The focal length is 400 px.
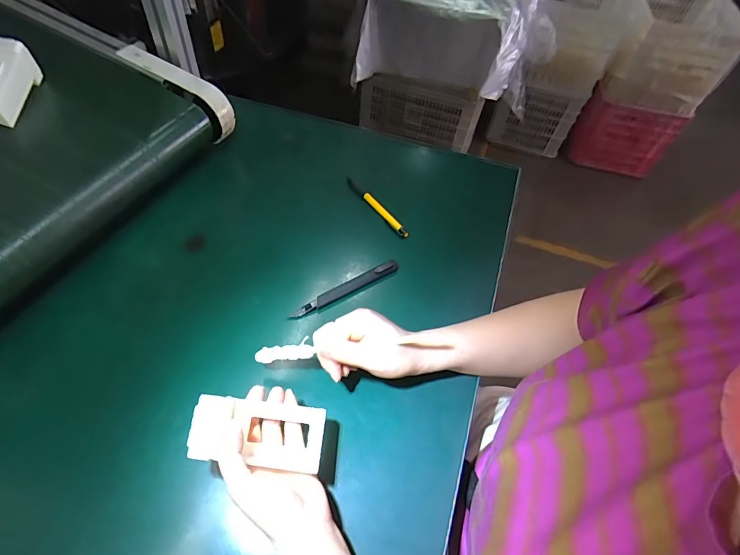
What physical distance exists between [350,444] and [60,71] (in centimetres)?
63.4

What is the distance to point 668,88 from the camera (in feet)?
5.310

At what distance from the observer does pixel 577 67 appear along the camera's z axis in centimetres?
172.7

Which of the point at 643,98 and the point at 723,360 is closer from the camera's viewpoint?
the point at 723,360

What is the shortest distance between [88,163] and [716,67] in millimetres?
1995

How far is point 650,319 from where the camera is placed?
25.3 cm

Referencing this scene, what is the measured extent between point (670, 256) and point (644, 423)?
4.17 inches

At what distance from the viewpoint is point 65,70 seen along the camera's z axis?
1.792 ft

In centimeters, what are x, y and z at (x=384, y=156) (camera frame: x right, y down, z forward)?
(2.0, -19.7, 66.7)

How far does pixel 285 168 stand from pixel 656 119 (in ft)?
5.599

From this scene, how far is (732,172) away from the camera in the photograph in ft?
6.948

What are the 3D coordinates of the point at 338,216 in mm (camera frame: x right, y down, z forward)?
(-53, -97, 640)

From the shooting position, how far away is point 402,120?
1.874m

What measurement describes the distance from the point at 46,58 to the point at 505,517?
30.48 inches

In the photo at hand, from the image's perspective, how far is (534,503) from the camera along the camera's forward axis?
26.3 cm

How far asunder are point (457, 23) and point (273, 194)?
1.208m

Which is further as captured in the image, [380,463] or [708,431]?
[380,463]

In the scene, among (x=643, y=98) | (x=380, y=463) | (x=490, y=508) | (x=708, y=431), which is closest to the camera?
(x=708, y=431)

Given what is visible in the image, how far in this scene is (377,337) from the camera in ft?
1.244

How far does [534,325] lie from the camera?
43.2cm

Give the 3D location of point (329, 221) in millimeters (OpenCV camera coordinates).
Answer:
(-68, -90, 643)

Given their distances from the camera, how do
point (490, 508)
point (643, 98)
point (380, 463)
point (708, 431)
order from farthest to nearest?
point (643, 98)
point (380, 463)
point (490, 508)
point (708, 431)
